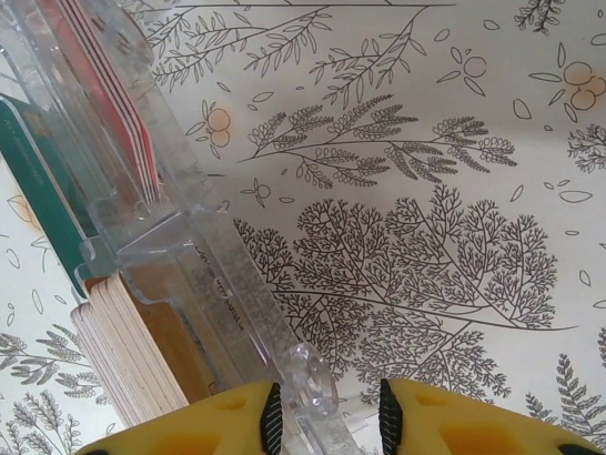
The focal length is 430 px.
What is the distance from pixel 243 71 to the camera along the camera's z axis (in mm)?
186

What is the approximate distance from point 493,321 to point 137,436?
0.145 meters

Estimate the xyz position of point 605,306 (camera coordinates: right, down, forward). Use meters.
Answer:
(0.117, 0.031, 0.160)

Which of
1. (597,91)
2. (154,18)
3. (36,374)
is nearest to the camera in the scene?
(597,91)

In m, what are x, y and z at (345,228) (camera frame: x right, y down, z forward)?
(0.018, 0.000, 0.182)

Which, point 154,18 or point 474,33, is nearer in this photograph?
point 474,33

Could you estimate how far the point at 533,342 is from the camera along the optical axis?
0.167 meters

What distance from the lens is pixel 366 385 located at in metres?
0.185

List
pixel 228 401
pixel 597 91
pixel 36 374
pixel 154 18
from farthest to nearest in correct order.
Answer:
1. pixel 36 374
2. pixel 154 18
3. pixel 597 91
4. pixel 228 401

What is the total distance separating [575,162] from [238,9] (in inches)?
5.87

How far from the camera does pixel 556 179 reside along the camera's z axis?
0.160 meters

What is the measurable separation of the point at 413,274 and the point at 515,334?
47 millimetres

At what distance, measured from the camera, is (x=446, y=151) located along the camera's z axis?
0.555 ft

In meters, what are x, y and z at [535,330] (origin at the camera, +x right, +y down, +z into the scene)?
(0.093, 0.041, 0.167)

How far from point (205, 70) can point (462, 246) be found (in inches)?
5.18

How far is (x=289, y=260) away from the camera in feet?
0.620

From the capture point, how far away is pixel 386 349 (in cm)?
18.2

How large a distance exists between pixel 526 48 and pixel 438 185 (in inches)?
2.38

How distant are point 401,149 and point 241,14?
8.8cm

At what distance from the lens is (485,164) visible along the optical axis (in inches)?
6.54

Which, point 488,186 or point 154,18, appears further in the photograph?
point 154,18

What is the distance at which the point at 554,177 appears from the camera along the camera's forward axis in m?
0.161

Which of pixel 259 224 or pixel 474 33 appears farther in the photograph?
pixel 259 224
